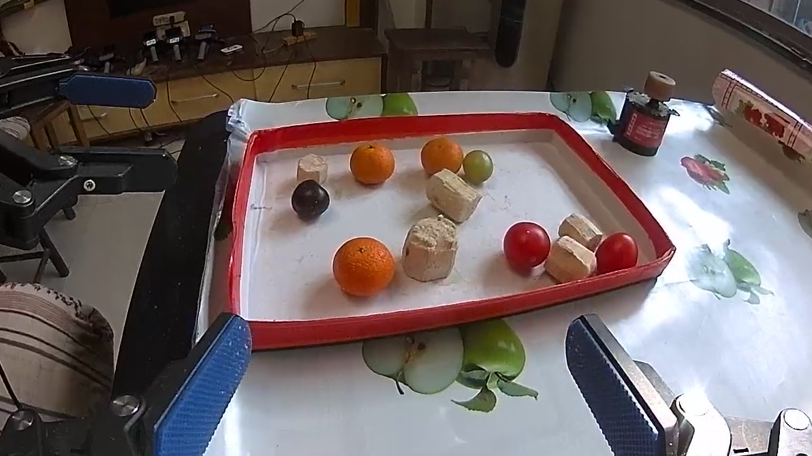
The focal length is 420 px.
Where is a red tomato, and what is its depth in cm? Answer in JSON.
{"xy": [525, 240], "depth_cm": 26.6}
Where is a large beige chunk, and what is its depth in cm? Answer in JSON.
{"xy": [430, 243], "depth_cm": 25.7}
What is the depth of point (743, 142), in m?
0.483
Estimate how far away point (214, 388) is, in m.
0.087
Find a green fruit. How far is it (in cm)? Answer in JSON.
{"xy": [491, 344], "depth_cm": 23.4}
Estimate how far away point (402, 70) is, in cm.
172.1
